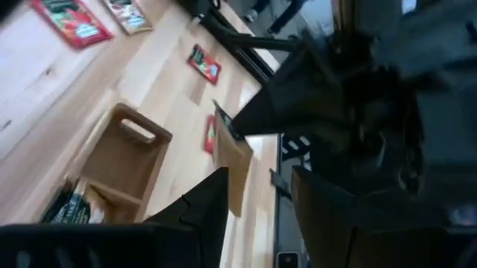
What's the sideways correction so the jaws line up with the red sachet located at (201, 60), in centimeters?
Around 8.9 cm left.
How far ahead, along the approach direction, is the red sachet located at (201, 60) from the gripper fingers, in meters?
Close to 0.409 m.
